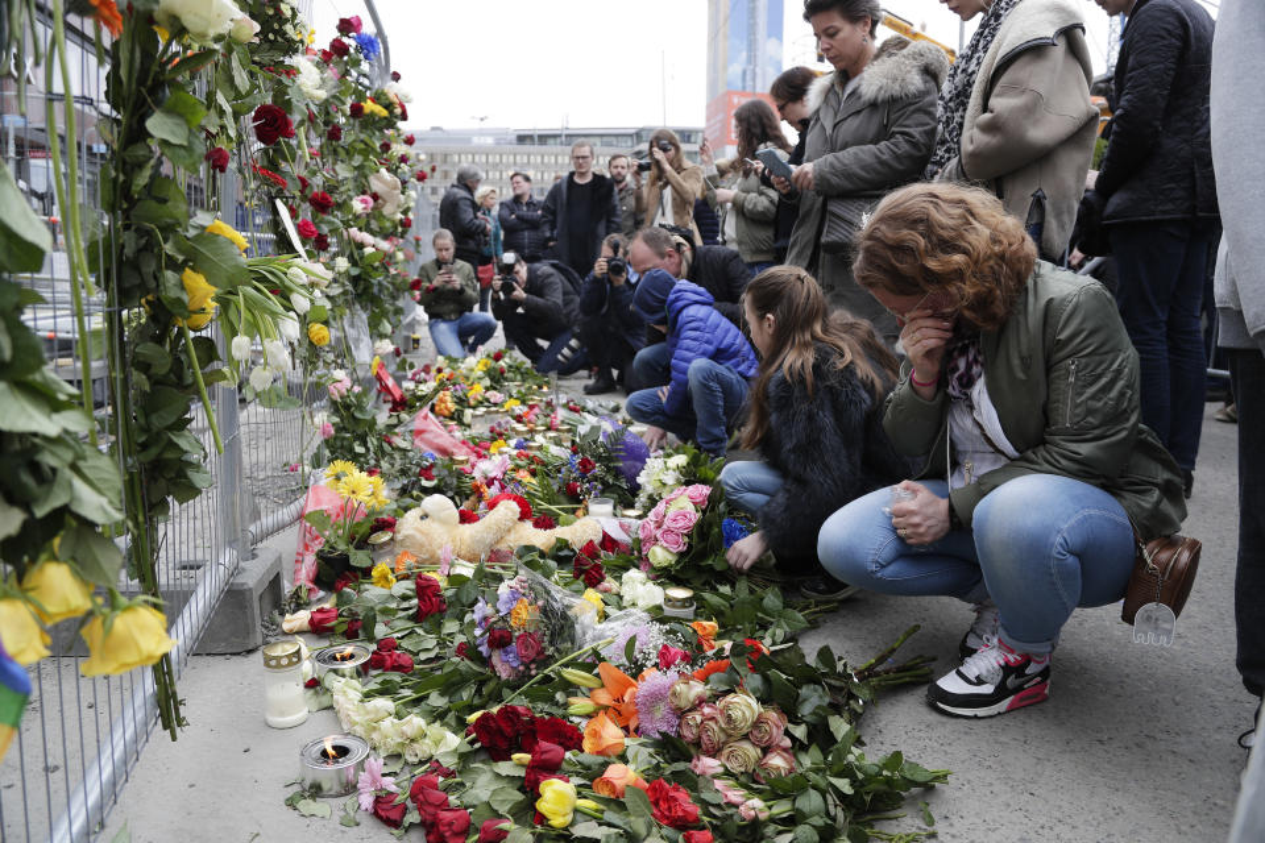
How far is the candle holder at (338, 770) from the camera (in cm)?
184.1
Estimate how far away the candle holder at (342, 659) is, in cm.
229.1
